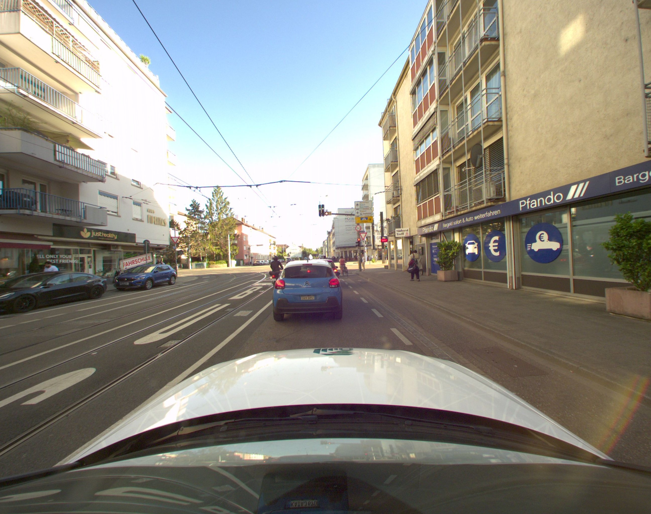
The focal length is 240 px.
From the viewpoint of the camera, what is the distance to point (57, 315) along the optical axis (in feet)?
25.8

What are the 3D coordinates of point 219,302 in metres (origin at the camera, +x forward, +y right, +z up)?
(8.82, -4.02, -1.68)

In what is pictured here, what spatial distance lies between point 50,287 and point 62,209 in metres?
8.70

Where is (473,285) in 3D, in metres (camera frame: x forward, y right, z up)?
(9.46, 5.57, -1.16)

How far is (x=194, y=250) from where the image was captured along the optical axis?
5739 cm

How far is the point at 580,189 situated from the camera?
5.64m

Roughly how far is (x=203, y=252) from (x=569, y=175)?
207 ft

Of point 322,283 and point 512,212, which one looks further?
point 512,212

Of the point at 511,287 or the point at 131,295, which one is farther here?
the point at 131,295

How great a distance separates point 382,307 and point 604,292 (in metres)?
4.73

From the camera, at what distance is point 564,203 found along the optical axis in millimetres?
6307

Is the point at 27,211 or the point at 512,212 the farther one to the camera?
the point at 27,211

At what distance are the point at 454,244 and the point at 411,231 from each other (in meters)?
6.16

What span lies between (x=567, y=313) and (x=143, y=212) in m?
26.6

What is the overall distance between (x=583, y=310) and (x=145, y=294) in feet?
56.1

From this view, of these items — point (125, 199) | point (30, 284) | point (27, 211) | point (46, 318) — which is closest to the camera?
point (46, 318)

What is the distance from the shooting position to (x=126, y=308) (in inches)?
327

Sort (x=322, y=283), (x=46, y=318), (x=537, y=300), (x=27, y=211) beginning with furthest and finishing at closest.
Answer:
(x=27, y=211)
(x=46, y=318)
(x=537, y=300)
(x=322, y=283)

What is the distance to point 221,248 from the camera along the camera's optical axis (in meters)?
62.6

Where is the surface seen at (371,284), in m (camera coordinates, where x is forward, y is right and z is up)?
(12.80, 2.17, -1.53)

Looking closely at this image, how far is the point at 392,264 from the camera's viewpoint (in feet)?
73.4

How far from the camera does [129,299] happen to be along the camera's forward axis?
10.9 meters

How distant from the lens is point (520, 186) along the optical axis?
25.7 feet
